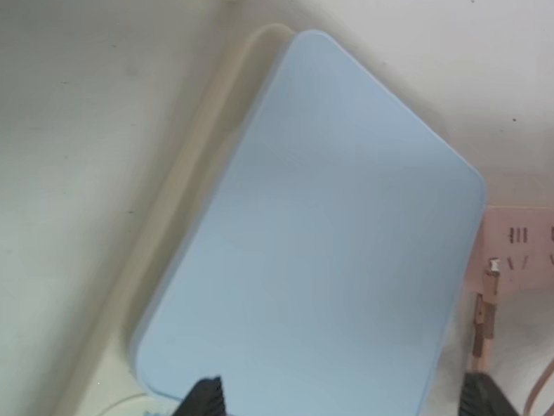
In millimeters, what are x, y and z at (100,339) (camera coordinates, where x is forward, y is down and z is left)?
(167, 37, 54)

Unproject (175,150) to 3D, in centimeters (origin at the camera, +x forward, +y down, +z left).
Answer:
(18.2, -2.1, 3.6)

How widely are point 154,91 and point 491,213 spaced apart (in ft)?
0.57

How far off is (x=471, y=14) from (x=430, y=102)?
6.4 cm

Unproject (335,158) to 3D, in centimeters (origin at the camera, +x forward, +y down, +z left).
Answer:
(17.5, -1.8, -2.2)

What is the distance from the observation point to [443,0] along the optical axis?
0.808ft

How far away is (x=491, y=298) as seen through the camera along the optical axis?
0.24 metres

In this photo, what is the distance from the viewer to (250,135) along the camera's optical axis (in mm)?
158

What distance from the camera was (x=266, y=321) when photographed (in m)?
0.17

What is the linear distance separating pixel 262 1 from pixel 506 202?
7.72 inches

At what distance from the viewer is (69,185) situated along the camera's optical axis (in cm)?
16.7

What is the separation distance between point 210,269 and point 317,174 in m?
0.05

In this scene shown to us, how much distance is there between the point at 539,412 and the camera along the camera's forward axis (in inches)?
12.41

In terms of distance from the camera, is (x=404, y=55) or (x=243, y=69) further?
(x=404, y=55)

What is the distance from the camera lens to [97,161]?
0.559 ft

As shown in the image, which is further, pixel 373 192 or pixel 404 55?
pixel 404 55

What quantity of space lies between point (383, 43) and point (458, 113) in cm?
6.6

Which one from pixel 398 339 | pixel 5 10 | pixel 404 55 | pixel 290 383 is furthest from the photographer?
pixel 404 55

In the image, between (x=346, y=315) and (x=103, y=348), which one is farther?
(x=346, y=315)

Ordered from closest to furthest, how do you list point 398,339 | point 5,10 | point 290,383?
point 5,10
point 290,383
point 398,339

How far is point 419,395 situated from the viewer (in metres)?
0.21

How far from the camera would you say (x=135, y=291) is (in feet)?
0.53

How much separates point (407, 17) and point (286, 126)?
0.12m
